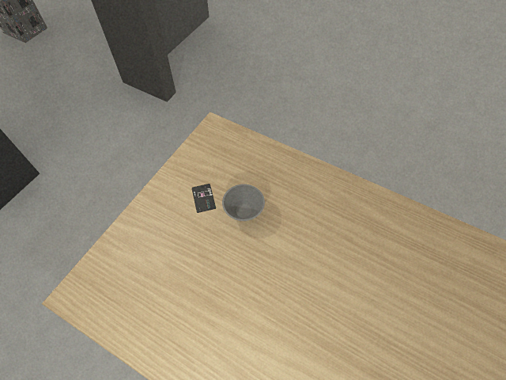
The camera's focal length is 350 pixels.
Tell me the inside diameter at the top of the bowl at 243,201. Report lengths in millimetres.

102 mm

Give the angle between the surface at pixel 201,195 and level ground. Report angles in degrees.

0°

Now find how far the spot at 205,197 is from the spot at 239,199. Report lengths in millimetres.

99 mm

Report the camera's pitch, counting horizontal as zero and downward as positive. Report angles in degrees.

58°

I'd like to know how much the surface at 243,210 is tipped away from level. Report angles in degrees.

0°

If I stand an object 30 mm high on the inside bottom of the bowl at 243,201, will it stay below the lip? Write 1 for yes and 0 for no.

1

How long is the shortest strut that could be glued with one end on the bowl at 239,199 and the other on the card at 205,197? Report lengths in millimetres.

44 mm

